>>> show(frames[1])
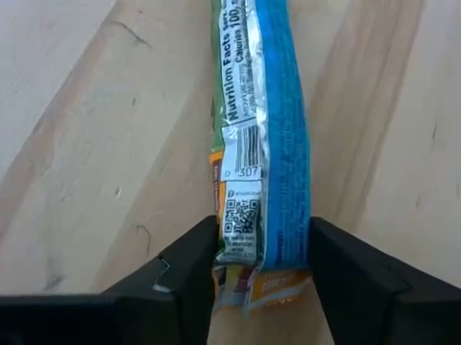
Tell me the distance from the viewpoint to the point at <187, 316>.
I'd say 6.4 centimeters.
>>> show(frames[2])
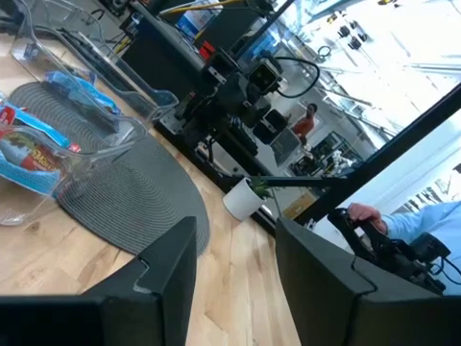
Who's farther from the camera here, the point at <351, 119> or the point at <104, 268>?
Probably the point at <351, 119>.
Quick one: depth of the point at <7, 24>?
Somewhere near 44.4 centimeters.
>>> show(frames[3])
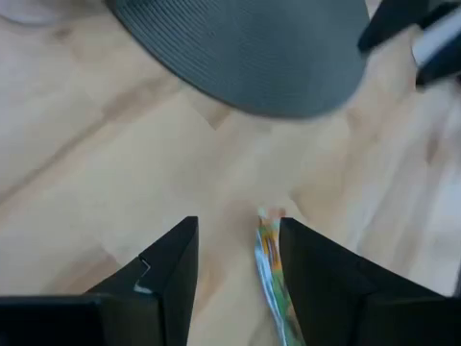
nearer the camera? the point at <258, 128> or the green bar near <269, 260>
Looks like the green bar near <269, 260>.
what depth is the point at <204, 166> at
Maybe 25.0 centimeters.
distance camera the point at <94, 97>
Close to 22.1 centimeters.
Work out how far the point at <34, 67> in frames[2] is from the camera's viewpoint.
Depth: 40.8 centimeters.
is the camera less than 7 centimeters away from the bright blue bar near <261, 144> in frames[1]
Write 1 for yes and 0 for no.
0
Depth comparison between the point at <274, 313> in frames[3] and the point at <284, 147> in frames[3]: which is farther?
The point at <284, 147> in frames[3], I'd say.
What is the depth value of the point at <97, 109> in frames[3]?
Maybe 21.9 centimeters.
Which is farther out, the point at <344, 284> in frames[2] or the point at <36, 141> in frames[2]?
I'd go with the point at <36, 141> in frames[2].
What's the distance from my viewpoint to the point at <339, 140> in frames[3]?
That's 34.3 centimeters.
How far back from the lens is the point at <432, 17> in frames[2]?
307.7 centimeters, roughly.
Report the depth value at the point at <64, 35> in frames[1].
I'd estimate 12.7 centimeters.
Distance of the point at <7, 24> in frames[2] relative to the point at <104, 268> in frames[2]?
Just about 42.3 centimeters.
